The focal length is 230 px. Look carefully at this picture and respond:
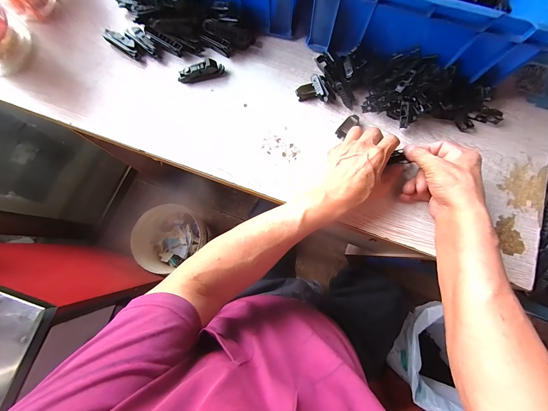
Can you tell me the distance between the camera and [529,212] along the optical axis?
0.361 meters

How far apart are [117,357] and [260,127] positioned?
34.8 centimetres

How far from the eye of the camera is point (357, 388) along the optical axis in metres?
0.256

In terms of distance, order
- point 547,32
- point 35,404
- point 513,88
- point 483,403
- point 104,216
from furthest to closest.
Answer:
point 104,216, point 513,88, point 547,32, point 483,403, point 35,404

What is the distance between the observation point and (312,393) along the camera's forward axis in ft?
0.796

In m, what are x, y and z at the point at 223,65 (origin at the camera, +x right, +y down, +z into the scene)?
(-0.088, -0.246, 0.406)

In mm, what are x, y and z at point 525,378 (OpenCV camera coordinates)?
(225, 155, 206)

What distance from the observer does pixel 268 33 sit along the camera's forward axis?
0.420 m

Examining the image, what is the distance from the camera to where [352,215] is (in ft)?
1.181

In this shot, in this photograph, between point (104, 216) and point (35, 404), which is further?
point (104, 216)

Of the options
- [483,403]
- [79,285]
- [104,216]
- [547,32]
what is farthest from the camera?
[104,216]

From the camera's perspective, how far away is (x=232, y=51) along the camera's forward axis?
0.410 m

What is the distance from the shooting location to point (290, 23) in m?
0.403

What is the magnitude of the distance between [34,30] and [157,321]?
21.82 inches

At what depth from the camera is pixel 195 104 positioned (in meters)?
0.406

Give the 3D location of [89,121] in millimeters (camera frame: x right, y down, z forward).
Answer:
(-333, -153, 417)

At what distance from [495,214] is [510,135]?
145mm

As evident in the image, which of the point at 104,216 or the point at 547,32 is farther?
the point at 104,216

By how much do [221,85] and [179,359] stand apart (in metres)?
0.408

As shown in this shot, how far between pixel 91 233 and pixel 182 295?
1.119 metres

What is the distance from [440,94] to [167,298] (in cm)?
47.7

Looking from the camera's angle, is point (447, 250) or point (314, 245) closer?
point (447, 250)

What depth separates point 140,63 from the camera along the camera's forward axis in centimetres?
41.1
